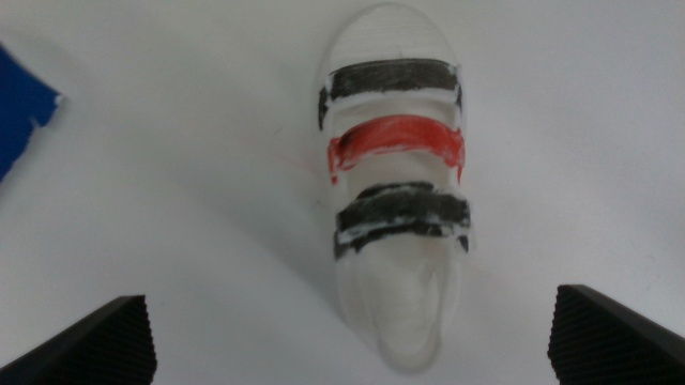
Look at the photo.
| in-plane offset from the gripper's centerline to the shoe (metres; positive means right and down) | [+0.010, -0.019] |
